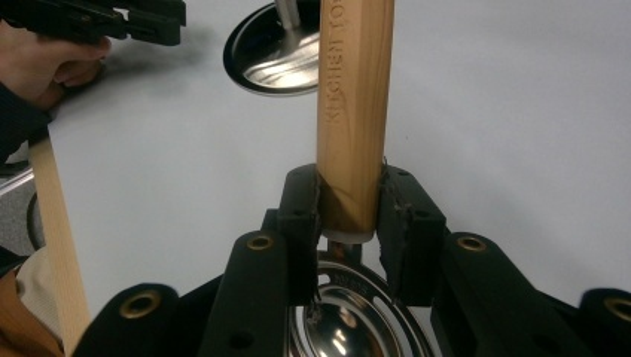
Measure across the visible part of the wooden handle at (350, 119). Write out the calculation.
Actual size ≈ 1.9 cm
Endpoints: (319, 118), (384, 122)
Size in the image = √((384 − 319)² + (122 − 118)²) = 65 px
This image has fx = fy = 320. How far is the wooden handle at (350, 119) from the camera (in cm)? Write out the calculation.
Depth = focal length × actual size ÷ size in the image = 320 × 1.9 ÷ 65 = 9.4 cm
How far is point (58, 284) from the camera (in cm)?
25.0
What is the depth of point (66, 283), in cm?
24.7
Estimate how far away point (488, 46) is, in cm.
27.1
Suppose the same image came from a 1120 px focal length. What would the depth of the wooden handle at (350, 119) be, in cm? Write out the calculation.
Depth = focal length × actual size ÷ size in the image = 1120 × 1.9 ÷ 65 = 32.7 cm
